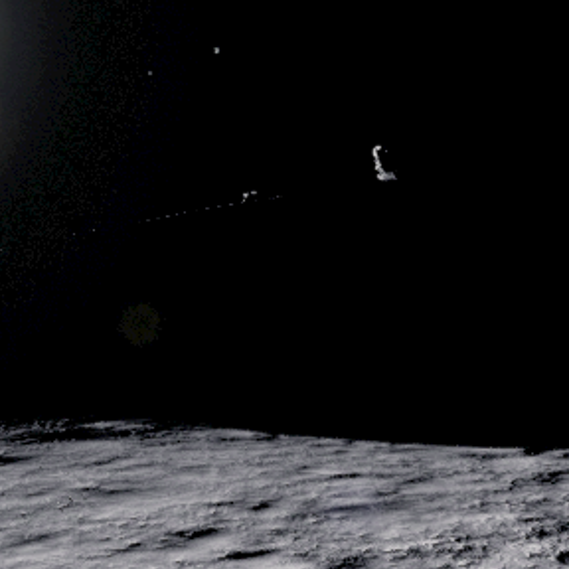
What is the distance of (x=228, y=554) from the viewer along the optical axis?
679cm

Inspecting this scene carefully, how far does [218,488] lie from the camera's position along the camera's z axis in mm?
10047

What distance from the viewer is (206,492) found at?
9803 mm

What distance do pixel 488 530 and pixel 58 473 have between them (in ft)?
26.6

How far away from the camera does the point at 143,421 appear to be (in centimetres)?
1686

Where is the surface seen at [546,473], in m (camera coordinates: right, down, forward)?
(4.23, 3.20, 10.26)

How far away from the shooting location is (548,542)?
679cm

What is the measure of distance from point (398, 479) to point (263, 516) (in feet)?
9.70

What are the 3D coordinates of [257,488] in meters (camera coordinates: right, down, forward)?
(-0.45, 3.46, 9.94)

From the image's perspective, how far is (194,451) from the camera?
1322 centimetres

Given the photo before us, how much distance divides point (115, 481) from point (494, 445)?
7.60m

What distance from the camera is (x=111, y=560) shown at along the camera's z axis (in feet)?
21.9

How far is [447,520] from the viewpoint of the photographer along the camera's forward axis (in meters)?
7.87

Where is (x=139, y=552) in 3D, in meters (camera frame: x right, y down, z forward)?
(-1.73, 3.23, 6.92)

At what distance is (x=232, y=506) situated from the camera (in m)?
8.87
